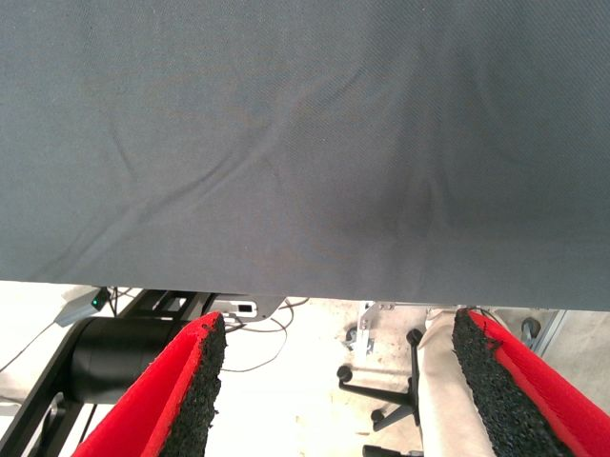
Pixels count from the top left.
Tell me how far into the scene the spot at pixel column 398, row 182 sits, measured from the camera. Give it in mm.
190 mm.
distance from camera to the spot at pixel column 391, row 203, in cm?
19.6 cm.
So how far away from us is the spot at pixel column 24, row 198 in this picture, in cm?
20.4 cm.
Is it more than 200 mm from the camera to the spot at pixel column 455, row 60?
No.
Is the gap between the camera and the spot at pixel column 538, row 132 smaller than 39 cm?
Yes.
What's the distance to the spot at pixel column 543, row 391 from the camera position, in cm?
6.8 cm.
